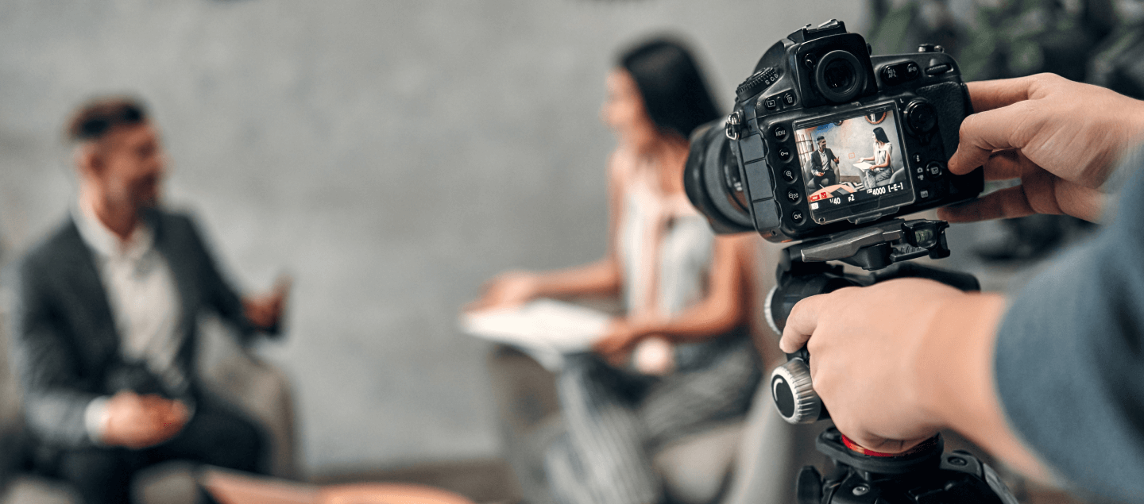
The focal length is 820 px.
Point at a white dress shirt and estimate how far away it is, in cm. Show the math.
Position in the image: (135, 304)
Edges: (87, 205), (101, 436)
Size in the image = √((101 - 87)² + (436 - 205)²) = 231 px
Physical size ≈ 44.4 cm
Depth = focal length · physical size / size in the image = 820 · 44.4 / 231 = 157.6 cm
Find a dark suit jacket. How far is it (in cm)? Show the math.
Position in the image: (87, 322)
Edges: (21, 379), (204, 244)
Size in the image = √((204 - 21)² + (379 - 244)²) = 227 px
Physical size ≈ 41.1 cm
Depth = focal length · physical size / size in the image = 820 · 41.1 / 227 = 148.5 cm
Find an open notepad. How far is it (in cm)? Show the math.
Position in the image: (540, 328)
Edges: (461, 325), (604, 330)
Size in the image = √((604 - 461)² + (330 - 325)²) = 143 px
Physical size ≈ 27.5 cm
Depth = focal length · physical size / size in the image = 820 · 27.5 / 143 = 157.7 cm
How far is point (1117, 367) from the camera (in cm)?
37.8
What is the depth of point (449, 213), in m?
2.20
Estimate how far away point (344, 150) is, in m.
2.14
